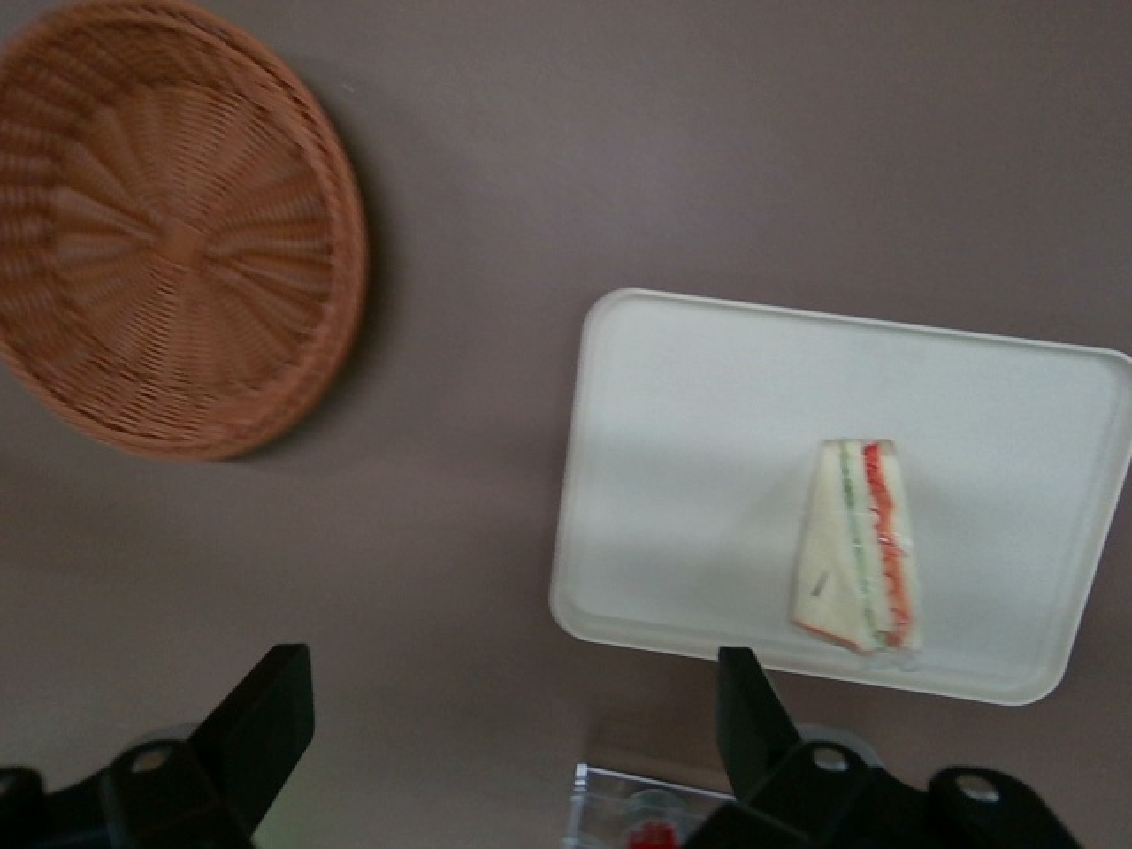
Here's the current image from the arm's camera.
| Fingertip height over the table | 13.5 in. |
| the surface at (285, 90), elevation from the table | 2.2 in. |
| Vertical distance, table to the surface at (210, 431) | 1.6 in. |
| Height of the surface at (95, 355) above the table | 0.7 in. |
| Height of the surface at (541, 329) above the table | 0.0 in. |
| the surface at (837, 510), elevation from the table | 0.8 in. |
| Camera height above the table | 19.3 in. |
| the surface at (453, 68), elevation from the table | 0.0 in. |
